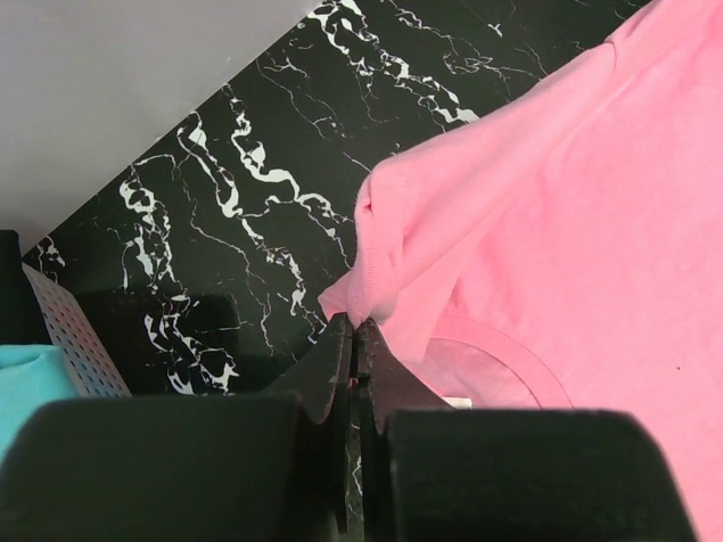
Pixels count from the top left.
Depth estimate for pixel <255, 321>, please.
Options: 98.3 cm | 69.6 cm | 49.3 cm | 34.9 cm
34.9 cm
Is it pixel <238, 55> or pixel <274, 499> that's farther from the camera?
Options: pixel <274, 499> | pixel <238, 55>
pixel <238, 55>
Work out how far pixel <698, 276> is from the camera's viewpoint.
Options: 57.7 cm | 29.5 cm
29.5 cm
Out of pixel <96, 285> and pixel <690, 421>, which one is the farther away?
Options: pixel <690, 421> | pixel <96, 285>
pixel <96, 285>
quick q: pixel <132, 49> under 60 cm from the cam?
Options: Yes | No
Yes
Estimate how far pixel <698, 276> lies from pixel <96, 285> in the physical scene.
Options: 12.5 cm | 6.5 cm | 46.5 cm | 24.1 cm
46.5 cm
